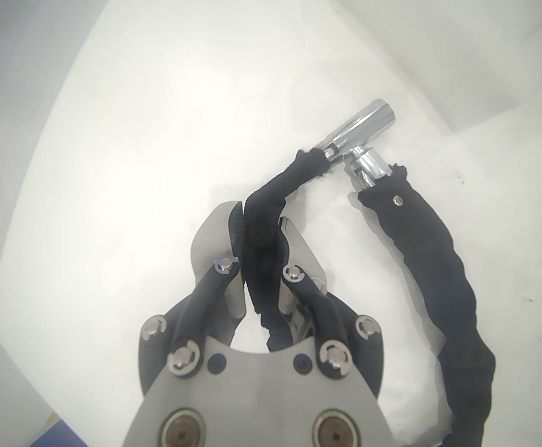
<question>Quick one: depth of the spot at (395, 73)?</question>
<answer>That's 11.8 centimetres.</answer>
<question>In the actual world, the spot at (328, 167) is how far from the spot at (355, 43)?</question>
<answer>Close to 8.3 centimetres.</answer>
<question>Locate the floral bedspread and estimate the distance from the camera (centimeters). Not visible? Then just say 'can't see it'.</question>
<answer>can't see it</answer>
